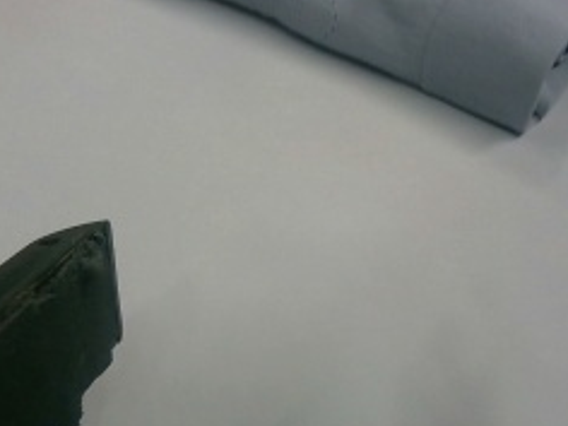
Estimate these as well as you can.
Prompt: What's the depth to pixel (143, 44), in millimetres?
Response: 275 mm

Prompt: how far between pixel (465, 419) and pixel (169, 97)
Give it in millimetres.
Response: 182 mm

Prompt: What's the distance to pixel (169, 97) from the camera position, in millimetres?
Response: 243 mm

Prompt: Identify the one closer to the camera: pixel (465, 419) or pixel (116, 239).
Response: pixel (465, 419)

Prompt: How far does the camera sit from pixel (482, 13), in millimetres?
Response: 237 mm

Prompt: Now find how far pixel (482, 13) is from pixel (116, 239). Give it in millimetres.
Response: 187 mm

Prompt: I need to know: is pixel (362, 10) over 410 mm from the camera?
Response: no

Prompt: I need to know: is pixel (400, 280) over 100 mm from the camera?
Response: yes

